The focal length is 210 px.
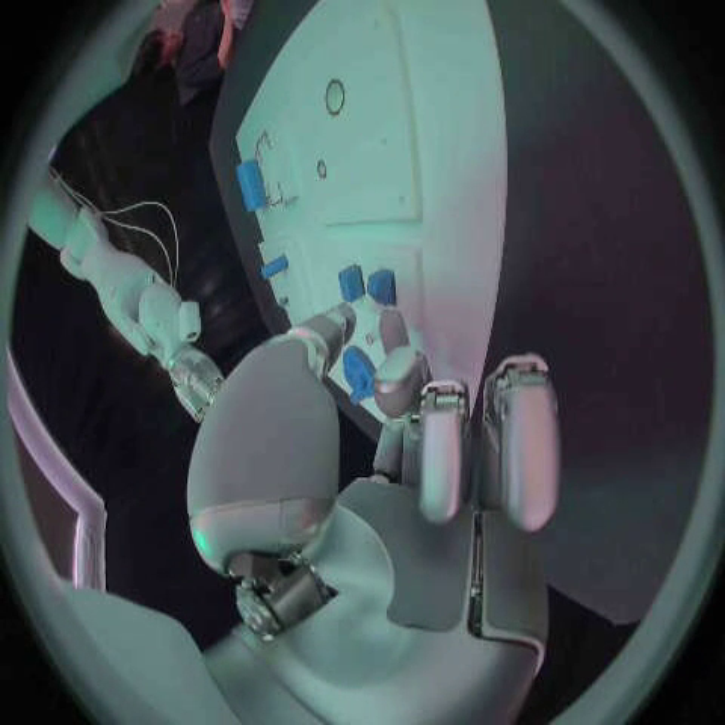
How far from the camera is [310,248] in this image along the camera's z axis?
0.218 meters

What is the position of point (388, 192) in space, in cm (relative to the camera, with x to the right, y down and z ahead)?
(1.5, -8.8, 11.4)

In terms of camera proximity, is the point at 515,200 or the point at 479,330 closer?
the point at 515,200

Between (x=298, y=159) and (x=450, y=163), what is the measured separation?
6.05 inches

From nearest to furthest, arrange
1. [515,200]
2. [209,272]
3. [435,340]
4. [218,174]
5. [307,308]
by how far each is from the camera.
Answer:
1. [515,200]
2. [435,340]
3. [307,308]
4. [218,174]
5. [209,272]

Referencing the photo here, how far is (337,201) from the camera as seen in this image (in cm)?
14.9

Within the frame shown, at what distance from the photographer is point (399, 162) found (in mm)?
99

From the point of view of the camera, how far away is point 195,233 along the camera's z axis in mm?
687

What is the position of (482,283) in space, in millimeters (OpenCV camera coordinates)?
(67, -37, 103)

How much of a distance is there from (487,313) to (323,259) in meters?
0.167

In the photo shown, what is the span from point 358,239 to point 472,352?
0.370ft

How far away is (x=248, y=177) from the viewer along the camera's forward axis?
211 mm

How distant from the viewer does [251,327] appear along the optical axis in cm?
100.4

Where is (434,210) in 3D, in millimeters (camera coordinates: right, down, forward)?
(40, -72, 104)

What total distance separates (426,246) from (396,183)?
0.038 metres

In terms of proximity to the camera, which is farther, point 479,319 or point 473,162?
point 479,319

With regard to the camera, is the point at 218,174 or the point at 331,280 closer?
the point at 331,280

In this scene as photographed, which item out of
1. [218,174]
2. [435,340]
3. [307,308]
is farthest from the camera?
[218,174]

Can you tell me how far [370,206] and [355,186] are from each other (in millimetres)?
18

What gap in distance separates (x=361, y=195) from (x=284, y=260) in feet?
0.552

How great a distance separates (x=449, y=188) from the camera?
0.297ft

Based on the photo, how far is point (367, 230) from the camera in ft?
0.477

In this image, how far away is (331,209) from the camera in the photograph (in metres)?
0.158
